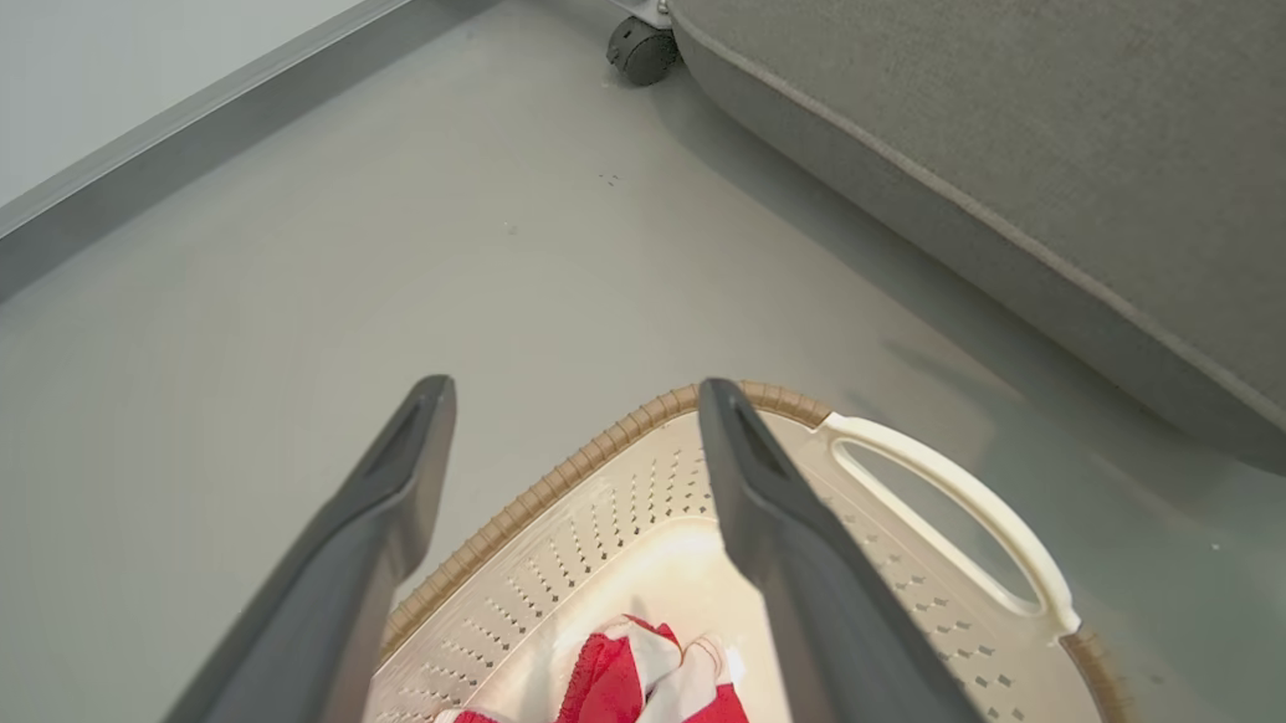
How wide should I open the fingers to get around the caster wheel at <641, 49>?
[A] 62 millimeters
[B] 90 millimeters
A
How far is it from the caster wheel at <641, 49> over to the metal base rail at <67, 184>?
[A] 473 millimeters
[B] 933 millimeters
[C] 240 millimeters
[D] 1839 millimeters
A
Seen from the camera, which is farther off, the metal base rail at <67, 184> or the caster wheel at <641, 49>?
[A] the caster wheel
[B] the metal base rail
A
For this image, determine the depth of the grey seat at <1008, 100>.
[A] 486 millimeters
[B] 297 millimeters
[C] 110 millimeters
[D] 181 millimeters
B
